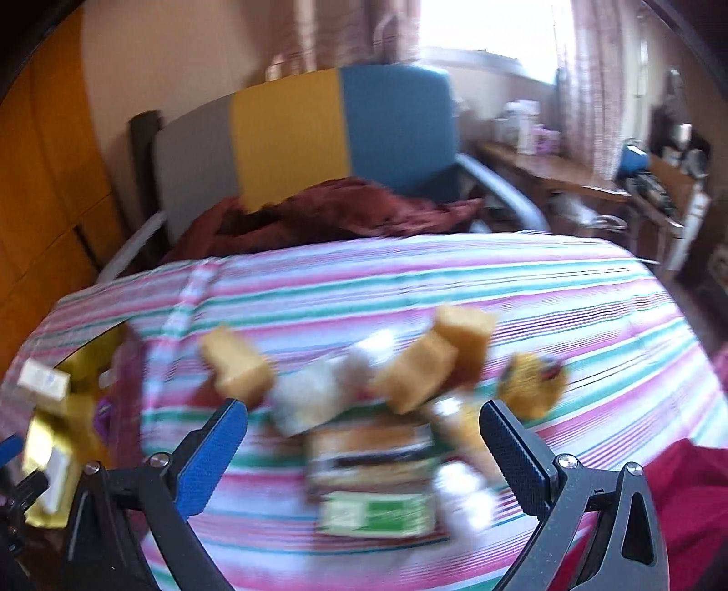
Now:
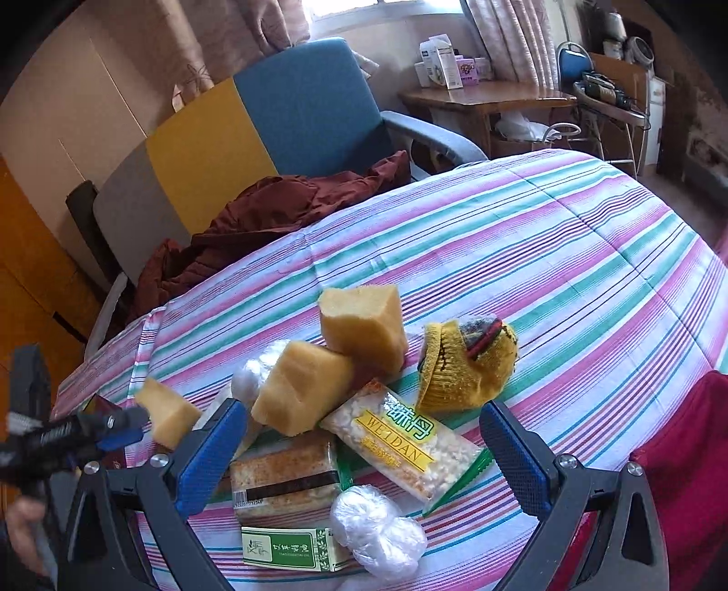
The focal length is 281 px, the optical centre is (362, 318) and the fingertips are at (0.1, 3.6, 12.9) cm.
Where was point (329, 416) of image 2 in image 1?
[427, 403]
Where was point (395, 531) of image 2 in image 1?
[480, 502]
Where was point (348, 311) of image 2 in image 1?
[465, 324]
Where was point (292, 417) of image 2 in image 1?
[411, 397]
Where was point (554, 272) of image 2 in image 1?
[590, 339]
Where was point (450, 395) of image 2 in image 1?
[522, 404]
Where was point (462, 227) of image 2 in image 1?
[530, 285]
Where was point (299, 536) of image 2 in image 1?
[393, 502]
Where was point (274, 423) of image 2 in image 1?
[395, 398]
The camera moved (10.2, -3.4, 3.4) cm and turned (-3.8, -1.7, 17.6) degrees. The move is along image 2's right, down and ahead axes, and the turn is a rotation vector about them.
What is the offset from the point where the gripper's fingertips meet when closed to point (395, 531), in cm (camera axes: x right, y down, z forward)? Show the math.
In image 1: (480, 502)
Lens distortion: too large to triangulate
Estimated depth ~ 12.4 cm
Right of the camera ~ 1.9 cm
Down from the camera ~ 12.0 cm
From the fingertips = (right, down, depth) - fingertips = (1.9, 12.0, 12.4) - (0.1, 3.6, 12.9) = (1.8, 8.4, -0.5) cm
If I closed now, would that point be between the fingertips? no
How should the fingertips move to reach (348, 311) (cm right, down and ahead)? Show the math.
In image 1: (465, 324)
Lens distortion: small
Corrected for the turn = (465, 324) rotated by (3.8, 1.7, -17.6) degrees = (469, 272)
Disparity in x = 469 - 348 = 121 px
Pixels from centre = 469 - 362 = 107 px
Depth = (focal length * move right - pixels from centre * move ahead) / disparity = (281 * 10.2 - 107 * 3.4) / 121 = (2866.2 - 363.8) / 121 = 2502.4 / 121 = 20.7 cm
Right of the camera = (x - centre x) * depth / focal length = (348 - 362) * 20.7 / 281 = -1.0 cm
Down from the camera = (y - centre y) * depth / focal length = (311 - 318) * 20.7 / 281 = -0.5 cm
From the fingertips = (right, down, depth) - fingertips = (-1.0, -0.5, 20.7) - (0.1, 3.6, 12.9) = (-1.1, -4.1, 7.8) cm
If I closed now, would that point be between the fingertips? no
